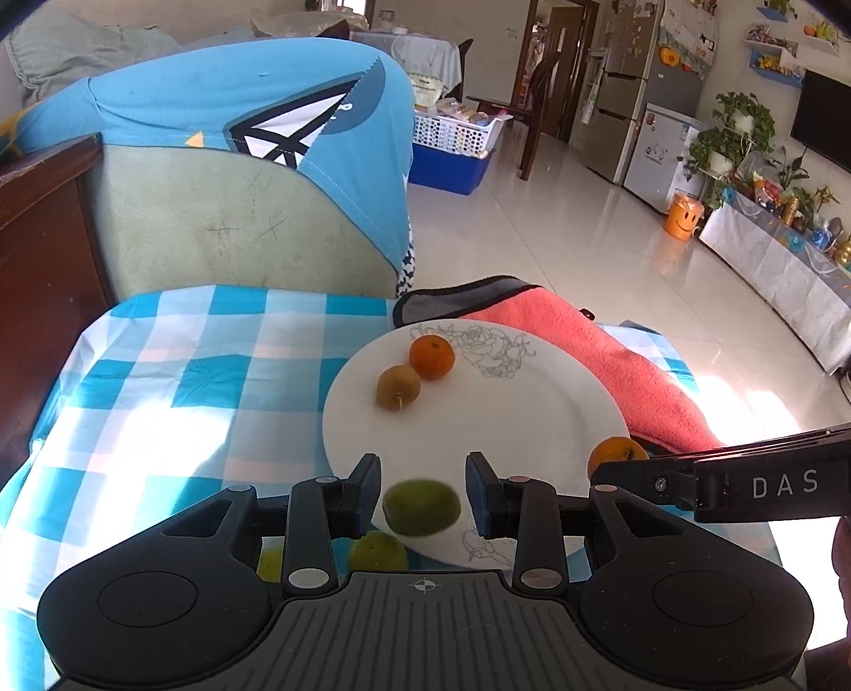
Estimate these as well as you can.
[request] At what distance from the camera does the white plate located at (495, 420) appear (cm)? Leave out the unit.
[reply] 26.4
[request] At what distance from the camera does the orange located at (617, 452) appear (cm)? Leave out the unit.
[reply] 16.9
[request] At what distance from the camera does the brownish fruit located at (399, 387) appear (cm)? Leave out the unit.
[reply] 24.9
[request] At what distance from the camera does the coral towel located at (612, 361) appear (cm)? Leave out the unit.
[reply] 29.5
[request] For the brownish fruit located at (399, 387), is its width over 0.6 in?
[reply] Yep
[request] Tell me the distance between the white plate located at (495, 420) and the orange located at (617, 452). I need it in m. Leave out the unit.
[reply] 0.105
